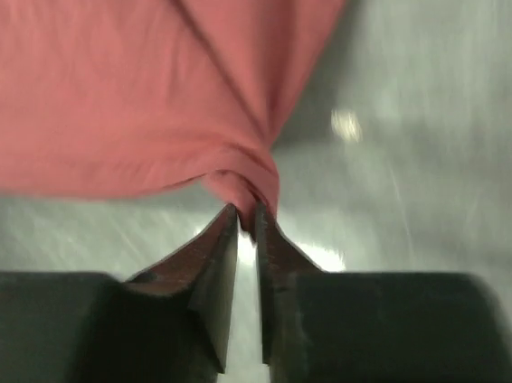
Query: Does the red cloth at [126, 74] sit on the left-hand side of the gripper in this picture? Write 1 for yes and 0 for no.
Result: 1
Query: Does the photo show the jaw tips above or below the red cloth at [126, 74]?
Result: In the photo, the jaw tips are below the red cloth at [126, 74].
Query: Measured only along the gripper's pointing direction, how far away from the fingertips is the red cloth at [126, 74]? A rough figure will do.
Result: Close to 14 cm.
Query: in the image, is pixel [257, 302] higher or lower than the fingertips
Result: In the image, pixel [257, 302] appears lower than the fingertips.
